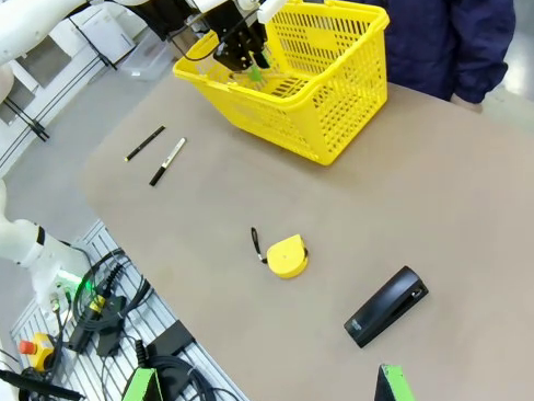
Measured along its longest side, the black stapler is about 11.2 centimetres.
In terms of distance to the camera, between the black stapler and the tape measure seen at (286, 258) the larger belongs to the tape measure.
